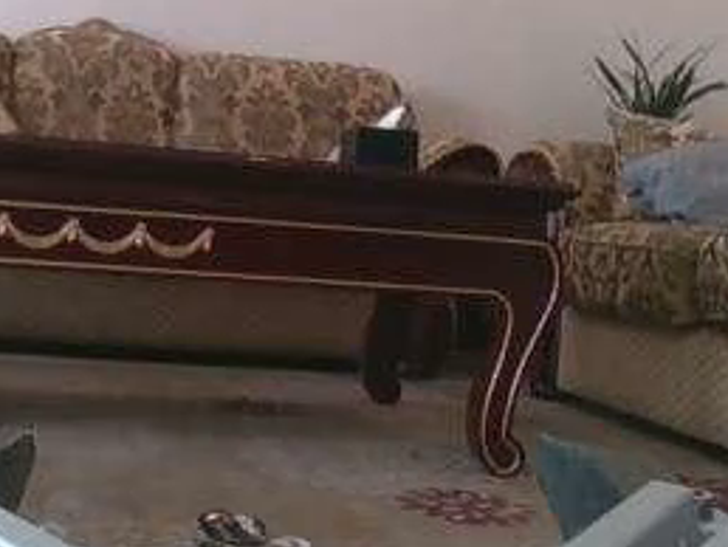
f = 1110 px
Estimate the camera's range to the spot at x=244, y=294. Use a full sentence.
Relative to the camera, the spot at x=244, y=294 sits at a depth of 9.6 ft.
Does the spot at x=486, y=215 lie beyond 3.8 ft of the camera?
Yes.
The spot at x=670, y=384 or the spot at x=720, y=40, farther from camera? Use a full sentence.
Of the pair the spot at x=670, y=384 and the spot at x=720, y=40, the one farther out is the spot at x=720, y=40.
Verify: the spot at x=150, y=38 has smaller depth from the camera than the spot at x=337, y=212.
No.
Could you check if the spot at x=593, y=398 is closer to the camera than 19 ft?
Yes.
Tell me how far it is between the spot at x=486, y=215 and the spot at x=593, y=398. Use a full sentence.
The real-world distance between the spot at x=486, y=215 and the spot at x=593, y=398 is approximately 3.0 ft.
